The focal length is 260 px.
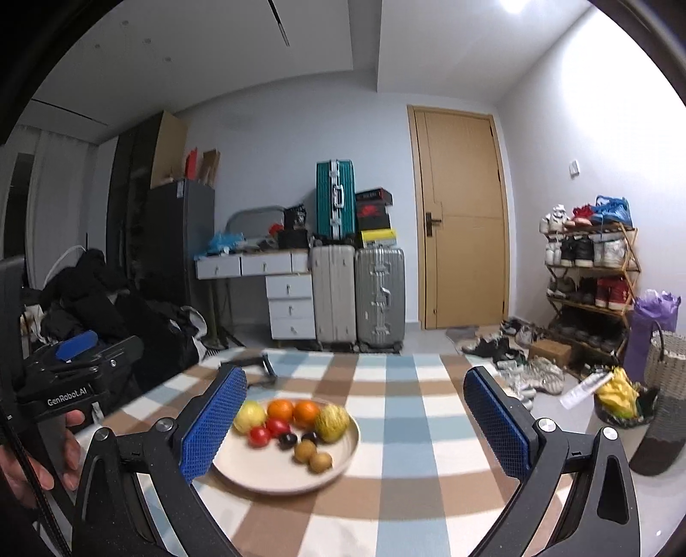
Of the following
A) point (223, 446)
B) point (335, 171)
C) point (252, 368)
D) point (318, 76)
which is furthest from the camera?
point (318, 76)

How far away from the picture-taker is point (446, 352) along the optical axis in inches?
70.24

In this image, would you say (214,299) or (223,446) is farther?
(214,299)

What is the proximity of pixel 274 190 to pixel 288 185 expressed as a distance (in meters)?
0.144

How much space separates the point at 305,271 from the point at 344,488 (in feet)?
5.586

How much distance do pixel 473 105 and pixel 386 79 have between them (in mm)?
968

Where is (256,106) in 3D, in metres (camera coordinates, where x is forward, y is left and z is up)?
(2.058, 1.031, 1.980)

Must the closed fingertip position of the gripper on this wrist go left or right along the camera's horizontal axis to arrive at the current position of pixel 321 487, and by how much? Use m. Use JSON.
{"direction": "left", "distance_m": 0.038}

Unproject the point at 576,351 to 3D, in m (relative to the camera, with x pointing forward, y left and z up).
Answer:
(1.107, -1.284, -0.322)

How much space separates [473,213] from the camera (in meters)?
2.184

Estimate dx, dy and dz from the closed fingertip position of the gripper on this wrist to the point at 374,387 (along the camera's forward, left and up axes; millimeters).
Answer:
(341, -34, -133)

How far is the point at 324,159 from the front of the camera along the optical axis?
84.42 inches

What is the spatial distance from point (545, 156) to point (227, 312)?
122.22 inches

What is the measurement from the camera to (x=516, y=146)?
186.2 cm

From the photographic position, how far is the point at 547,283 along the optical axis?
5.634 feet

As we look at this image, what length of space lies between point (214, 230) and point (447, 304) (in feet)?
7.629

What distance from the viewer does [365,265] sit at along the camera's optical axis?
178.5 centimetres

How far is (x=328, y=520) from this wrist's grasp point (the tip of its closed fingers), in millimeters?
188

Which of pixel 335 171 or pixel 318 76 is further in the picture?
pixel 318 76

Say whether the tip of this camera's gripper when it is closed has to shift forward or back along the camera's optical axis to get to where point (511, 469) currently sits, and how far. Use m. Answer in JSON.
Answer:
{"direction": "back", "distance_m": 0.071}

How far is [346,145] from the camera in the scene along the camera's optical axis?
2122mm

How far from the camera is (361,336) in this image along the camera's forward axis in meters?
1.870

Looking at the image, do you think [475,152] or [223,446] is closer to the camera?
[223,446]

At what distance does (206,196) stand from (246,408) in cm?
235.2

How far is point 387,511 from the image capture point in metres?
0.194

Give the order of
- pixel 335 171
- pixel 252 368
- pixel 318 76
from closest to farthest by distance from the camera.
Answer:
pixel 252 368, pixel 335 171, pixel 318 76

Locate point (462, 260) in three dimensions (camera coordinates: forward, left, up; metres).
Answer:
(2.256, -0.976, 0.333)
